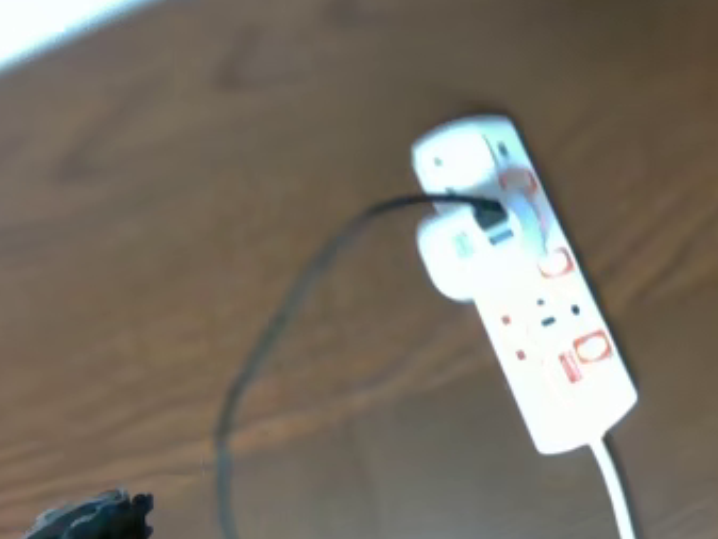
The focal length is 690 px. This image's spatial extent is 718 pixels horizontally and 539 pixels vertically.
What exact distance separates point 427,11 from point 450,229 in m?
0.18

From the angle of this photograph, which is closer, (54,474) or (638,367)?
(638,367)

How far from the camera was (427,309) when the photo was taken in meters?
0.44

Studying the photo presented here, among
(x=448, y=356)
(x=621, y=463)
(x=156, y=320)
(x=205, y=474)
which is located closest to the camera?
(x=621, y=463)

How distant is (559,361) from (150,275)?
28.7 cm

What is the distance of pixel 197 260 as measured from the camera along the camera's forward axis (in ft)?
1.63

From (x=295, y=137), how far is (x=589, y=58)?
206mm

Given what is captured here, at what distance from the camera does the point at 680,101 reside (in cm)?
41.5

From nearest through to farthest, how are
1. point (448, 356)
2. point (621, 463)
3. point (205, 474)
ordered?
1. point (621, 463)
2. point (448, 356)
3. point (205, 474)

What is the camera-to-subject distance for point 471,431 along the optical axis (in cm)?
41.8

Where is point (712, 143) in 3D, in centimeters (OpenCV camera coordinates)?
(22.0, -7.9, 40.4)

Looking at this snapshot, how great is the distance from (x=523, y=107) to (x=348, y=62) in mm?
128

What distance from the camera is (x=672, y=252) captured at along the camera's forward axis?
0.40 meters

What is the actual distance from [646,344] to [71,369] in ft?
1.26

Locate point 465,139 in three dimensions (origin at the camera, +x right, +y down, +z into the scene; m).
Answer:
(0.067, -0.080, 0.423)

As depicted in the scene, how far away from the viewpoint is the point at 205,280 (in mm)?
492

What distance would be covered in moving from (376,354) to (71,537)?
366 mm

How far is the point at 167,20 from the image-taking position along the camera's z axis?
1.777 feet

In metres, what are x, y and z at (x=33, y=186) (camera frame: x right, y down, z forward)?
(-0.235, -0.061, 0.549)

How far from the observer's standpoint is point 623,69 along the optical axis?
43.0 centimetres

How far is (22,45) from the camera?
1.871ft

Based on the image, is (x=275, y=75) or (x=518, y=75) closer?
(x=518, y=75)

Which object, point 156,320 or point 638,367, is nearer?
point 638,367
